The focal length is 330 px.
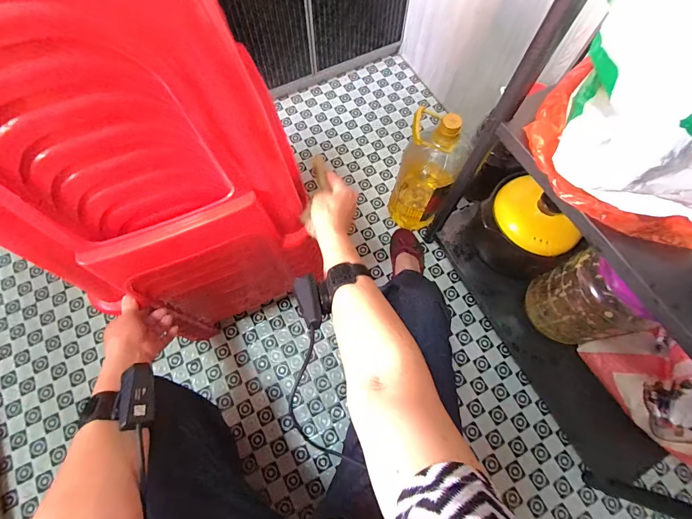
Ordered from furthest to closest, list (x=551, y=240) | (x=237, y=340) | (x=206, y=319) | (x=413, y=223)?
(x=413, y=223) > (x=237, y=340) > (x=206, y=319) > (x=551, y=240)

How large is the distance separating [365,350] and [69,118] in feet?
1.167

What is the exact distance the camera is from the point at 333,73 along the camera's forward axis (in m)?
1.142

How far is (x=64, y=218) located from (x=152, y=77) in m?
0.213

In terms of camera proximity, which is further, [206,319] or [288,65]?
[288,65]

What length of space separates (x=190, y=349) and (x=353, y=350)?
0.633m

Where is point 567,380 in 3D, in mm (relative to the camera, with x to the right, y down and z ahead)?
(518, 282, 776)

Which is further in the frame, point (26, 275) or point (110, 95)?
point (26, 275)

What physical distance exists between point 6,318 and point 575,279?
4.440 ft

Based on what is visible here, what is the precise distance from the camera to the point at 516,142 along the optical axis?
19.81 inches

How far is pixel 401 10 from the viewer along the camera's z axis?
106.4cm

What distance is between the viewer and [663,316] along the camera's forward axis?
1.377 feet

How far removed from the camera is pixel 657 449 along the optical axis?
2.284 feet

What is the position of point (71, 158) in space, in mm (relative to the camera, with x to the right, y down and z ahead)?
(-275, -101, 331)

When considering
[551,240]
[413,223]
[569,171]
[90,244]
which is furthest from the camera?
[413,223]

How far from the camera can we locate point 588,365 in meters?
0.757

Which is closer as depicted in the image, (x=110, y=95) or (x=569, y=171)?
(x=110, y=95)

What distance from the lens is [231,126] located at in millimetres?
361

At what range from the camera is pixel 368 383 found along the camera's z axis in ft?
1.120

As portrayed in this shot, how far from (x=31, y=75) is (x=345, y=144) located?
88.2 cm

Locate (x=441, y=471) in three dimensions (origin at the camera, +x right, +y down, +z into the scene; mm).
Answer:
(65, 144, 224)

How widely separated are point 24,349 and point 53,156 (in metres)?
0.813

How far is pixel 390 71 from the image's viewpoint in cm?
118.8
